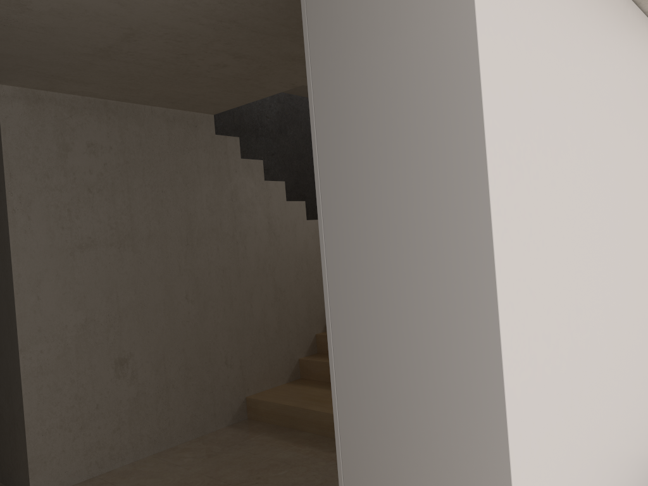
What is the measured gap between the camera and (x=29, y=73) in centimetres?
320

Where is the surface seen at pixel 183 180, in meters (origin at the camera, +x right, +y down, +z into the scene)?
(-1.07, -0.48, 4.29)

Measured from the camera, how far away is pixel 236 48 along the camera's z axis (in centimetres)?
306

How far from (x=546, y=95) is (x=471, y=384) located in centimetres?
95

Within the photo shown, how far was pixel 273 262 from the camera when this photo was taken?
4946 mm

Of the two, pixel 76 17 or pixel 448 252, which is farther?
pixel 76 17

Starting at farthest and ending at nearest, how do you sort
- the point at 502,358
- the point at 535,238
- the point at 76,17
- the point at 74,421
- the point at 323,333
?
the point at 323,333 > the point at 74,421 > the point at 76,17 > the point at 535,238 > the point at 502,358

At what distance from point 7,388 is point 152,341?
0.93m

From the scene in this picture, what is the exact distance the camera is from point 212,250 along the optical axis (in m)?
4.46

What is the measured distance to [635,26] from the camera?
2.79 m

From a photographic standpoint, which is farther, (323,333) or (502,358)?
(323,333)

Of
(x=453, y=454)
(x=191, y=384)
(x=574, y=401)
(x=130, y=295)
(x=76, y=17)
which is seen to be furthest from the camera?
(x=191, y=384)

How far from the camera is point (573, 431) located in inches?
71.3

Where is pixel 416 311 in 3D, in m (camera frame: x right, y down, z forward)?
(0.27, 0.20, 1.61)

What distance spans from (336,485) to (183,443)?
4.70 ft

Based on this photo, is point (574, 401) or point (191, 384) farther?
point (191, 384)

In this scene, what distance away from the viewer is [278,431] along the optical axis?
14.0 feet

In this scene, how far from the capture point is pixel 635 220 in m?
2.58

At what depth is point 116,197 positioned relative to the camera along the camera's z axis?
3873mm

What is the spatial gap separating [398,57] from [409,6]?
0.14 meters

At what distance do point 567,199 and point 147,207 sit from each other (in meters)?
3.00

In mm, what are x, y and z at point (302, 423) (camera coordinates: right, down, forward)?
(-164, 1351, 4212)

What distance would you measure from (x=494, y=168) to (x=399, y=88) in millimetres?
362
